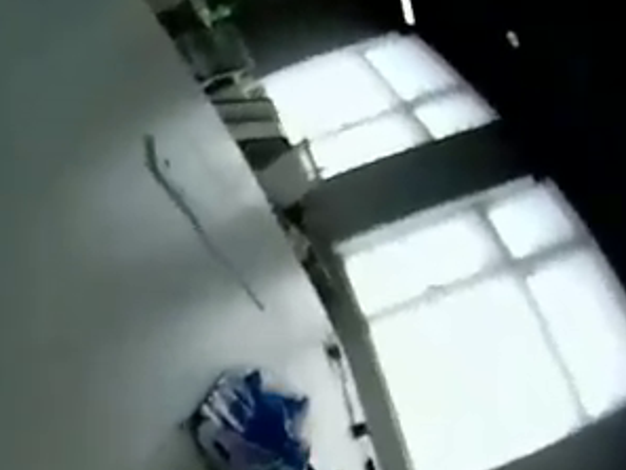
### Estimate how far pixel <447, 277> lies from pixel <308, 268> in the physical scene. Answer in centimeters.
I get 93.4 centimeters.

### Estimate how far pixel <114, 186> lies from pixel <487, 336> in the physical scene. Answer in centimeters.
I get 262.4 centimeters.

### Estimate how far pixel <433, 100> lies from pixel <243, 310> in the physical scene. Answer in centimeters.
I get 375.0 centimeters.

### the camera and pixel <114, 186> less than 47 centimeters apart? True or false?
True

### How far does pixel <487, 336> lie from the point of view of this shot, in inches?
It's roughly 100.3 inches from the lens.

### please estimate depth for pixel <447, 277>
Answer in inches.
Looks like 111.4 inches.

